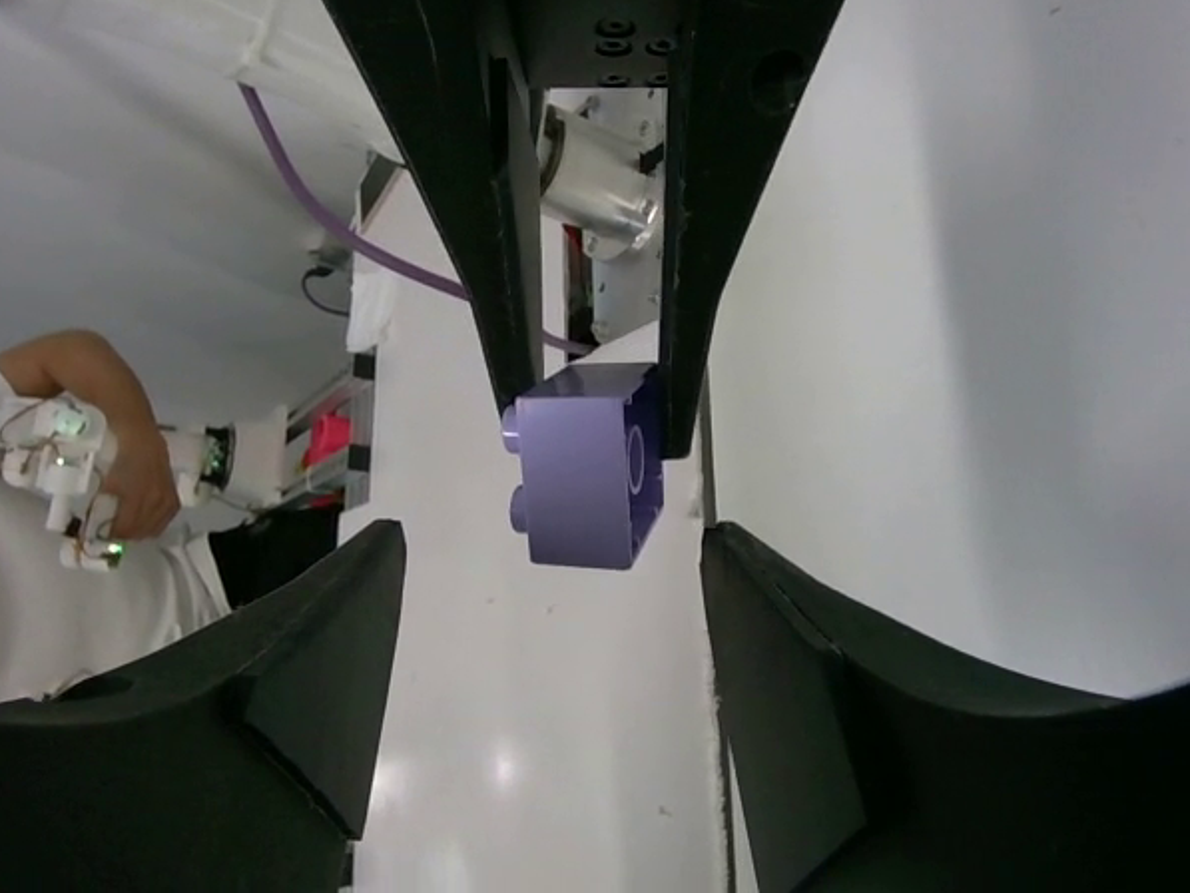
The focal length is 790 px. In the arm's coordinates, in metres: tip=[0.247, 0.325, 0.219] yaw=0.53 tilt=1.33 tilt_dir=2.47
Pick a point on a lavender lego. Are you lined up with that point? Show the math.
Lavender lego: at (581, 429)
Spot straight below the gripper: (551, 538)
Gap right in the picture: about 0.019 m
Gap up in the picture: about 0.015 m
Picture right, in the arm's axes = (cos(yaw), sin(yaw)) = (cos(0.53), sin(0.53)) = (0.863, 0.506)
Picture up, in the arm's axes = (-sin(yaw), cos(yaw)) = (-0.506, 0.863)
Move = gap right * picture right + gap up * picture up = 0.019 * (0.863, 0.506) + 0.015 * (-0.506, 0.863) = (0.009, 0.023) m
New position = tip + move = (0.247, 0.325) + (0.009, 0.023) = (0.256, 0.348) m
Length of the move = sqrt(0.009^2 + 0.023^2) = 0.025 m
Lined up (within 0.02 m)? 0.025 >= 0.02, so no
